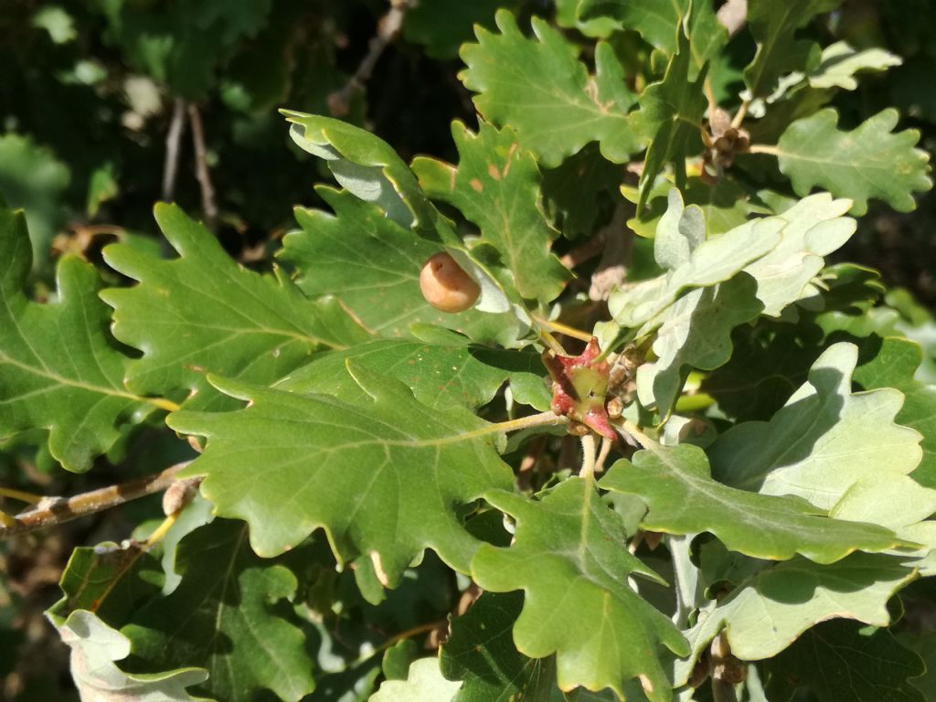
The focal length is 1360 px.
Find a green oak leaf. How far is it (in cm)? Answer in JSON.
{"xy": [347, 472], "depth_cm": 21.2}
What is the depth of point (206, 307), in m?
0.27
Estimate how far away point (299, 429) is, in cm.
21.2
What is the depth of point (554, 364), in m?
0.25
